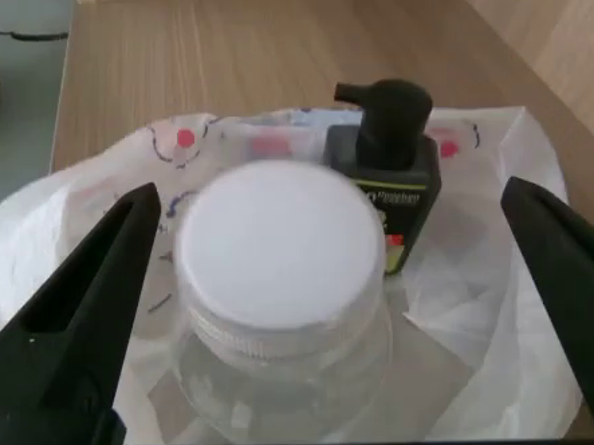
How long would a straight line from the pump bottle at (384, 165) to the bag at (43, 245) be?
15.4 centimeters
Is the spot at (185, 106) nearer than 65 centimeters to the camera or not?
yes
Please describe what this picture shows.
The picture shows a clear container with a white lid and a black pump bottle in an open white plastic bag on a wooden surface, with black gripper fingers at either side.
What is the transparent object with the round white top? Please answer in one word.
Jar
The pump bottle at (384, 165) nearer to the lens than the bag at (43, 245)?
no
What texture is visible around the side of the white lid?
The side of the lid has fine vertical ridges.
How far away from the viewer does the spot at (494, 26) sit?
53.3 centimeters
